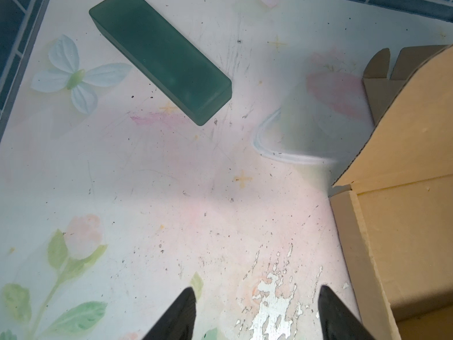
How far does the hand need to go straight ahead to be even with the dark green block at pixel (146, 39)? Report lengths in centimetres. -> Something like 24.9 centimetres.
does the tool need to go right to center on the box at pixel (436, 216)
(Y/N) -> Y
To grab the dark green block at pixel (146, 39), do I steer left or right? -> Going by the photo, left.
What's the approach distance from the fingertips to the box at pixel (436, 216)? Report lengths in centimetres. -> About 16.7 centimetres, forward only.
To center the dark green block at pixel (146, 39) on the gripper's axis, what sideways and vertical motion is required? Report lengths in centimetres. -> Move the gripper 13.9 centimetres to the left and 13.2 centimetres up.
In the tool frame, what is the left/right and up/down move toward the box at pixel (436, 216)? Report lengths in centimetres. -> To line the gripper up with the box at pixel (436, 216) in its own frame, it should move 26.8 centimetres to the right and 7.9 centimetres down.
